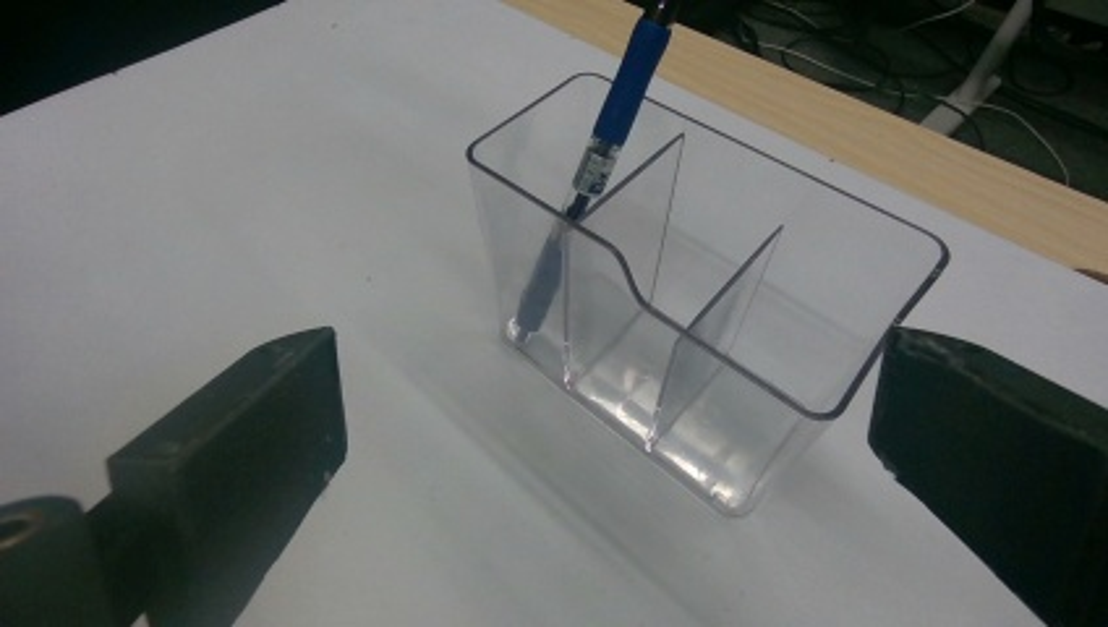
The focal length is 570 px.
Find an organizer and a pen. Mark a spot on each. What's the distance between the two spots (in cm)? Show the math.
Organizer: at (743, 278), depth ≈ 17.4 cm
Pen: at (649, 43), depth ≈ 17.2 cm
Offset across the image ≈ 7.7 cm
Depth offset = 17.4 − 17.2 = 0.2 cm
Total distance = √(offset across the image² + depth offset²) = √(7.7² + 0.2²) = 7.7 cm
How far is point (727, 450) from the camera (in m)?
0.173
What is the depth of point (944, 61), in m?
1.534
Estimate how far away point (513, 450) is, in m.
0.224
